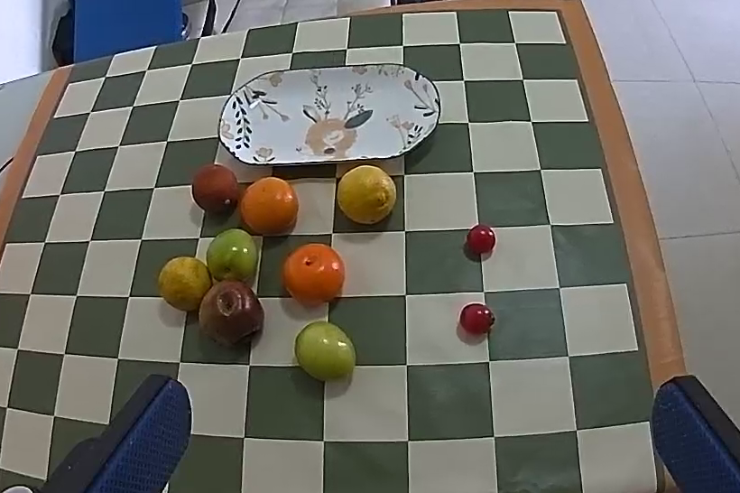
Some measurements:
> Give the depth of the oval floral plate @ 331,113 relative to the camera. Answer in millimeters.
695 mm
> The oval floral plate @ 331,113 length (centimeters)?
29.0 cm
